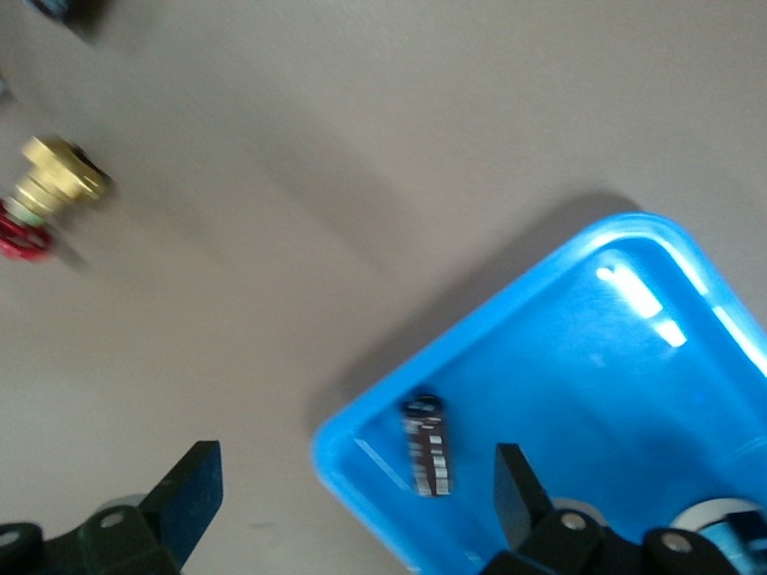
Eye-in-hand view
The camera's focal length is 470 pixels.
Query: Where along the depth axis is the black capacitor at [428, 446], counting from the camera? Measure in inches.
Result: 11.5in
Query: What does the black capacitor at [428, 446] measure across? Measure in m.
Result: 0.025m
